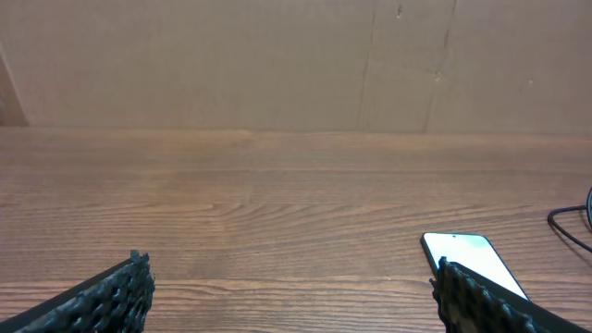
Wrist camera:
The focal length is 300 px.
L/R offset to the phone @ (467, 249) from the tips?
Right by 7.4 inches.
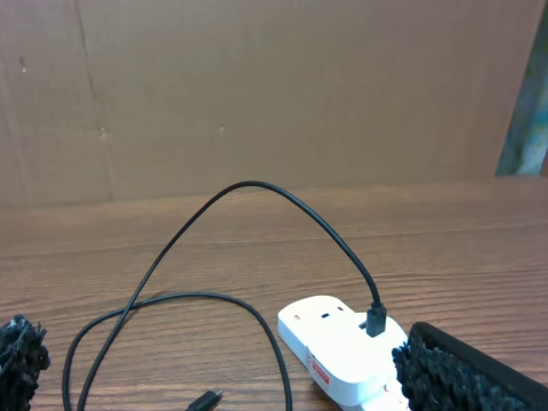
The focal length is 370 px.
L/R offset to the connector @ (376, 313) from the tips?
Right by 4.0 inches.
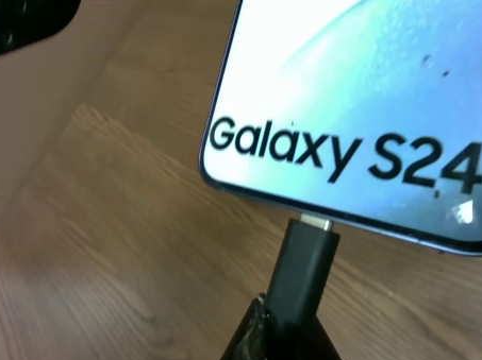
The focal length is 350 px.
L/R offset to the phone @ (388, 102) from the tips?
Right by 0.7 inches.
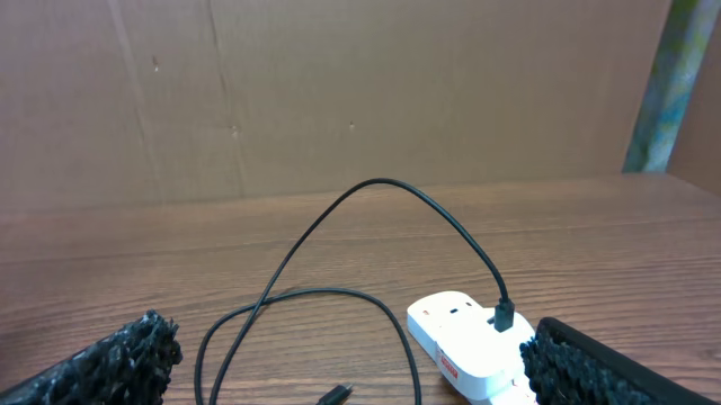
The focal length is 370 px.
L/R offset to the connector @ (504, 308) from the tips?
Right by 4.0 inches.
